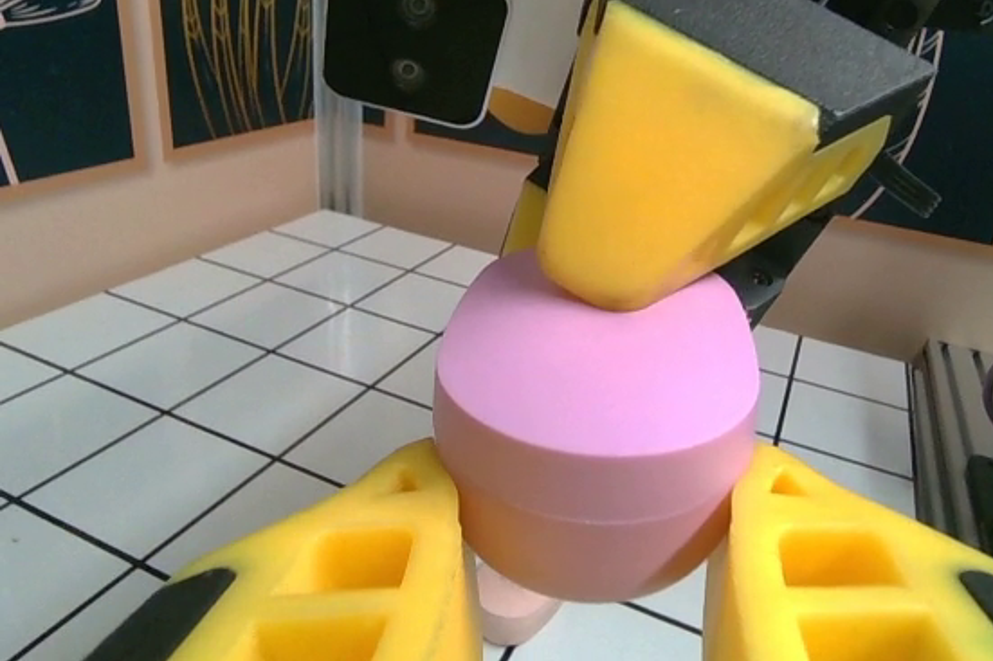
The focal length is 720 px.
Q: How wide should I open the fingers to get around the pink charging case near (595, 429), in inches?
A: From the image, the width of the pink charging case near (595, 429) is estimated at 1.4 inches.
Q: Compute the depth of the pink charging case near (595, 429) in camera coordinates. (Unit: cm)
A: Measured from the camera, the pink charging case near (595, 429) is 7.2 centimetres away.
